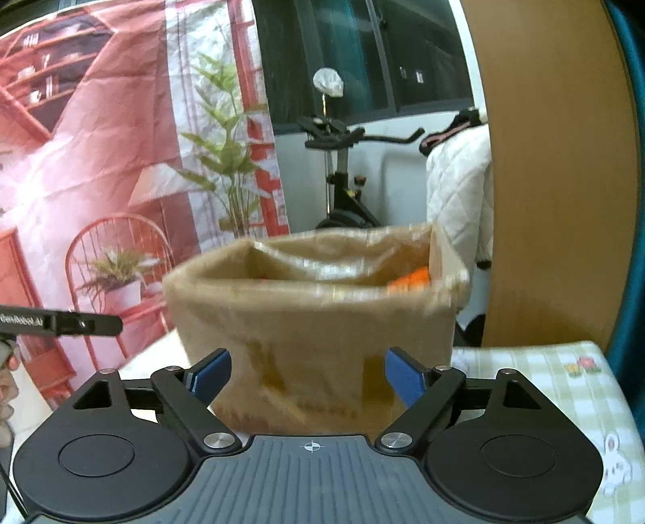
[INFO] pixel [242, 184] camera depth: 111.4 cm
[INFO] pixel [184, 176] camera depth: 96.8 cm
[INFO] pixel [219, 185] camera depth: 105.8 cm
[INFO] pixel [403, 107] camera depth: 130.4 cm
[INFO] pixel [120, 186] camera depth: 83.4 cm
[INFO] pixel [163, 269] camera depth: 100.8 cm
